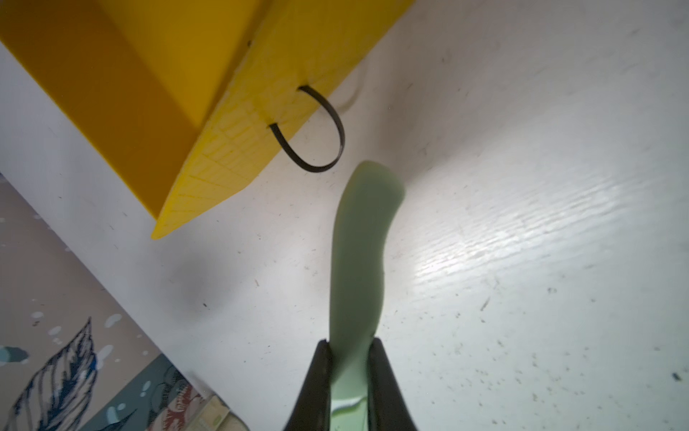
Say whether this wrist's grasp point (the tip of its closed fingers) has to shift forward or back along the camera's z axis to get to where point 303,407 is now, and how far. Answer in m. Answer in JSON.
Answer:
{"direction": "back", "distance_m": 0.039}

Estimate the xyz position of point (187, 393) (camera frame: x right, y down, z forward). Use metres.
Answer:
(-0.345, 0.369, 0.529)

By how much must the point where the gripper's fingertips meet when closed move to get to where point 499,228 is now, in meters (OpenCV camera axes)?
(0.076, -0.044, 0.024)

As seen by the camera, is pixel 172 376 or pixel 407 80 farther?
pixel 172 376

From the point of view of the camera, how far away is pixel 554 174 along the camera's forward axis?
0.101m

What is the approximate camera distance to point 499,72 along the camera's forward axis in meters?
0.095

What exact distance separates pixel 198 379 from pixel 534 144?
0.583m

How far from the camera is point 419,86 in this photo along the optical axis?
0.356 feet

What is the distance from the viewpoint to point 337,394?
68 millimetres

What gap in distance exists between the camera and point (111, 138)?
131mm

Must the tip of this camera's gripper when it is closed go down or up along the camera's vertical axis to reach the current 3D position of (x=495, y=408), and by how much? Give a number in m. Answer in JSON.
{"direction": "down", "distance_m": 0.076}

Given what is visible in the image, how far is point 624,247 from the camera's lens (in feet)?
0.334

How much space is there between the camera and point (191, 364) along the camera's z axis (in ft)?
1.410

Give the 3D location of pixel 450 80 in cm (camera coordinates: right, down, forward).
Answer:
(4.5, -5.2, 10.3)

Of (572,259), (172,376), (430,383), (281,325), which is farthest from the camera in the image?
(172,376)

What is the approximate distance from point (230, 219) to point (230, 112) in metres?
0.149

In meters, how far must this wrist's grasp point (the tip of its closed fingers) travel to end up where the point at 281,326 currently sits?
0.169

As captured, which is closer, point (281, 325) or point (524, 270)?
point (524, 270)

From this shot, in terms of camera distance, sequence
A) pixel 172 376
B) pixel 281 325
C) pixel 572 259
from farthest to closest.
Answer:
pixel 172 376 > pixel 281 325 > pixel 572 259

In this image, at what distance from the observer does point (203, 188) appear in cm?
11.5

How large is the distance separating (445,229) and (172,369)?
66.4 cm

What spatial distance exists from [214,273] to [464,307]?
0.238 metres

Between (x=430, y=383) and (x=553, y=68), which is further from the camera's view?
(x=430, y=383)

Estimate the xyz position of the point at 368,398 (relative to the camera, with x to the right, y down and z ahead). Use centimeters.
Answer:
(0.6, 4.7, 6.5)

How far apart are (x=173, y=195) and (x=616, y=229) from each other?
7.20 inches

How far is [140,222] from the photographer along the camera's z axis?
0.918 ft

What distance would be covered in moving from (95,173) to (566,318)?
1.432 feet
